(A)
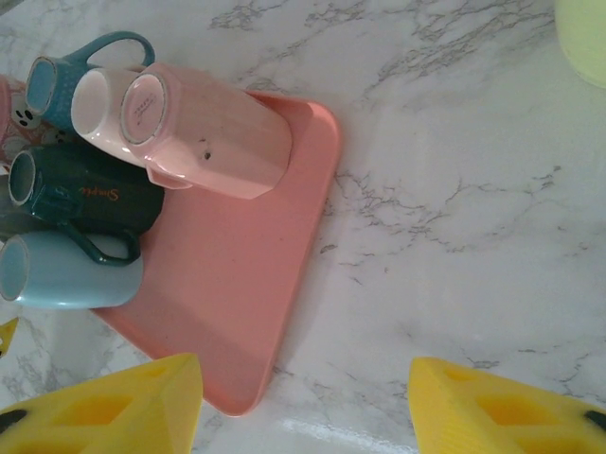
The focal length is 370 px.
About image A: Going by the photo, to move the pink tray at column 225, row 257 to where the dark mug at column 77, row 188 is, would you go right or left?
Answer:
left
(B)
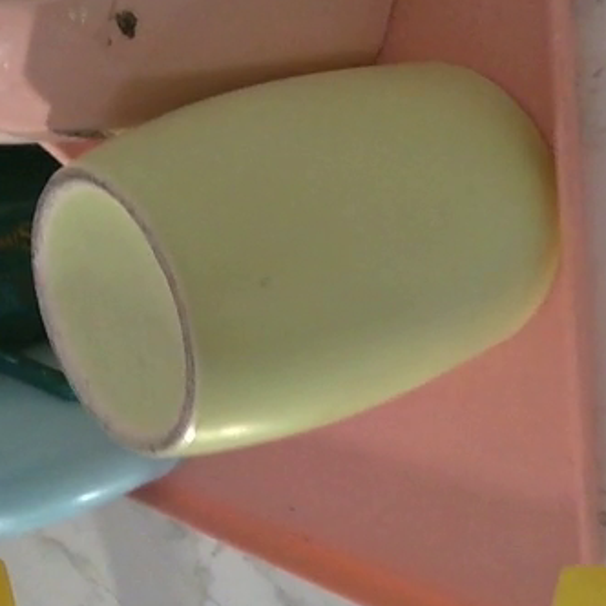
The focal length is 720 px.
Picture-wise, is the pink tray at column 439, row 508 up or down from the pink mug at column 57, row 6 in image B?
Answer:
down
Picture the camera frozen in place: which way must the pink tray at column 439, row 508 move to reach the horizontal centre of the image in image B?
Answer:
left
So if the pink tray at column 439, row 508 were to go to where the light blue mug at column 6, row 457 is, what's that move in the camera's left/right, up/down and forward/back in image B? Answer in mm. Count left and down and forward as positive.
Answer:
(156, -8, 44)
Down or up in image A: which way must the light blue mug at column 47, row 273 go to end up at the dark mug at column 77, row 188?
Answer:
up
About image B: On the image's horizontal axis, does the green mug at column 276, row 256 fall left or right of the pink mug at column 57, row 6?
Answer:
right
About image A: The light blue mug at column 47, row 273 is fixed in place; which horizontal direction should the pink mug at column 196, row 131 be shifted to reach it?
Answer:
left
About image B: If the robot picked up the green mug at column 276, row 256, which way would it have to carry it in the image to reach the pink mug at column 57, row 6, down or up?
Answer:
up
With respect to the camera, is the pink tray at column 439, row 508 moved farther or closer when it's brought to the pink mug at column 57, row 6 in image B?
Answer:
closer
